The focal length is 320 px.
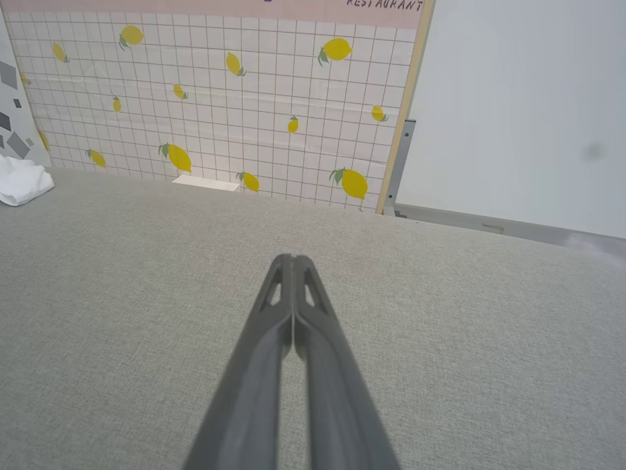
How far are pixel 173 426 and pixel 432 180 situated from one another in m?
1.10

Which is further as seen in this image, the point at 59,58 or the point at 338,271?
the point at 59,58

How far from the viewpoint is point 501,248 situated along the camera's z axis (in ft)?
1.54

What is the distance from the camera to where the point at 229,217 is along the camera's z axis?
443 mm

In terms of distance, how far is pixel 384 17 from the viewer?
788 mm

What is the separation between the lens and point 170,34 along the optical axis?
856 mm

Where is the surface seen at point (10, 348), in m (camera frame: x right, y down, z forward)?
(-0.255, 0.096, 0.242)

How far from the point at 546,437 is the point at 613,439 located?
5.8 cm

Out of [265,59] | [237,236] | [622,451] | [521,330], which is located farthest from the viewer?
[265,59]

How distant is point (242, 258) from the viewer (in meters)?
0.37

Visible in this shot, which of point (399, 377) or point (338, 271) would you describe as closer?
point (399, 377)

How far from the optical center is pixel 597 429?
0.841ft

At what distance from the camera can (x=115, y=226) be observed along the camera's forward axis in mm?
392

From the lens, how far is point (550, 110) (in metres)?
0.99

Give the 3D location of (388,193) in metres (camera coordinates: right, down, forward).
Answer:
(0.249, -0.137, 1.105)

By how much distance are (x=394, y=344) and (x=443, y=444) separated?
8.1 cm

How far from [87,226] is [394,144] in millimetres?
793

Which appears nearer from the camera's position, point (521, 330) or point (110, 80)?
point (521, 330)

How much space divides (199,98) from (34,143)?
28.75 inches

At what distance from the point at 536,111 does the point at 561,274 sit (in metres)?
0.77

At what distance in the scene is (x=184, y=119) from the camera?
97.9 cm

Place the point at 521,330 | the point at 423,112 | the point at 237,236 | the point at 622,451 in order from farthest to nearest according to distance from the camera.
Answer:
the point at 423,112, the point at 237,236, the point at 521,330, the point at 622,451

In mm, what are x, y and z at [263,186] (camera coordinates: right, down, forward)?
(-165, -160, 1057)
